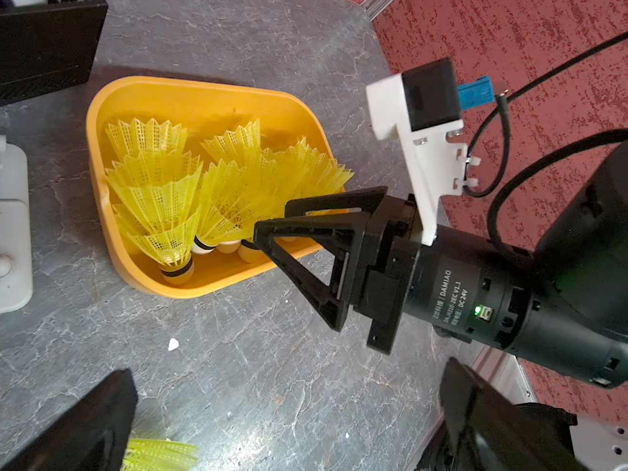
**Question:** To push the yellow shuttlecock at (158, 462) aside, should the gripper travel along the right or left part of the frame?
**Answer:** left

**Question:** Would a gripper entering from the right border of the photo reach the yellow shuttlecock at (158, 462) sooner than one entering from the left border?
**Answer:** no

